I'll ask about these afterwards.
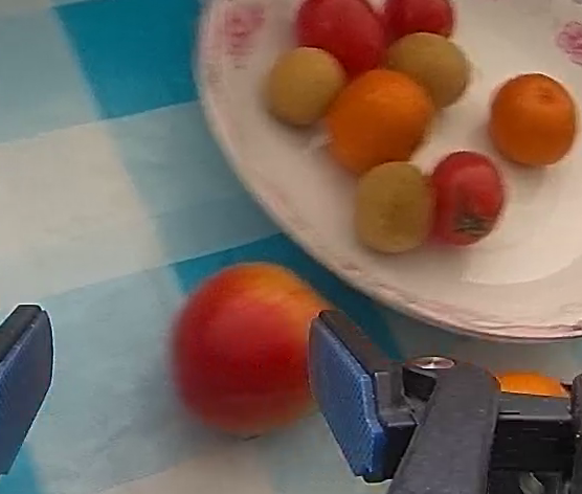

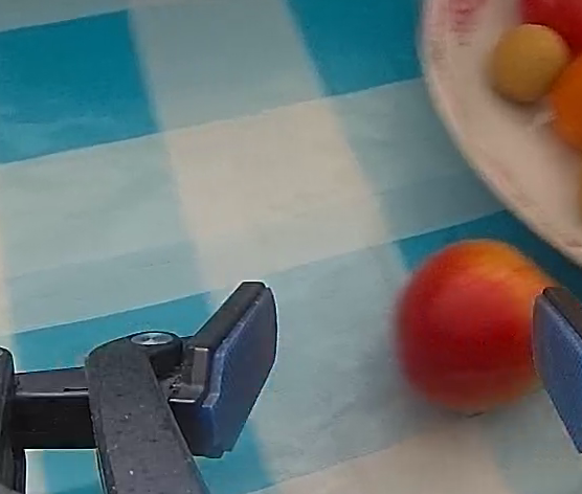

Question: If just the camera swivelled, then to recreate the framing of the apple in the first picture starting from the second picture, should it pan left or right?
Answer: right

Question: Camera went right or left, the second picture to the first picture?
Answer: right

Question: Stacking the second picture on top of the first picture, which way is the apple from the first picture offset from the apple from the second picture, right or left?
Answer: left

